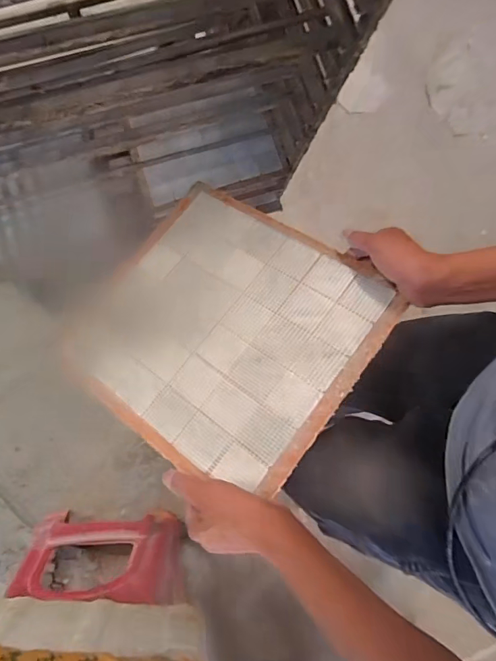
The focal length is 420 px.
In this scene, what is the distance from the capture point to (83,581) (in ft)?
3.165

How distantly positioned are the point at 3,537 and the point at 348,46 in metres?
1.184

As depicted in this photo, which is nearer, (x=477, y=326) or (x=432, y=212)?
(x=477, y=326)

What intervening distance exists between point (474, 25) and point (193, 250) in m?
1.361

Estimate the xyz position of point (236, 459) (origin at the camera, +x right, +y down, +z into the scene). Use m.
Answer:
(-0.020, 0.134, 0.455)

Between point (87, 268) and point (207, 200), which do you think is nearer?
point (207, 200)

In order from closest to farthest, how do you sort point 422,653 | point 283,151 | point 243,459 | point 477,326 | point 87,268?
point 422,653 → point 243,459 → point 477,326 → point 283,151 → point 87,268

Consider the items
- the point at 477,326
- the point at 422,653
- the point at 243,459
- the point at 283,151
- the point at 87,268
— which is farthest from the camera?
the point at 87,268

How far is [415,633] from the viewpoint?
1.060ft

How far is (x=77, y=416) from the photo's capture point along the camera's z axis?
41.78 inches

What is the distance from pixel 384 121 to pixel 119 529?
1.272 m

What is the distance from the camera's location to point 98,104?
20.85 inches

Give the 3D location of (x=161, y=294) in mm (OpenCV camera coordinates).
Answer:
(-120, -50, 532)

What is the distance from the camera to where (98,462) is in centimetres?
103.7

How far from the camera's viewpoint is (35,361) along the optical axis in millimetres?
1065

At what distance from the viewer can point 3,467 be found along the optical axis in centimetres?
97.6

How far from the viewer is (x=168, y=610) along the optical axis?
1.974 ft

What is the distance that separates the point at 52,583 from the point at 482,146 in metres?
1.590

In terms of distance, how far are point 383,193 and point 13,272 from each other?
40.50 inches

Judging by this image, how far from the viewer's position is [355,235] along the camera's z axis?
1.653ft

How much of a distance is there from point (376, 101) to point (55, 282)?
1022mm

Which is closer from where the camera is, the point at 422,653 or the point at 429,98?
the point at 422,653

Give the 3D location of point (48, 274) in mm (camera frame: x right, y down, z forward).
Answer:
(-485, -137, 927)
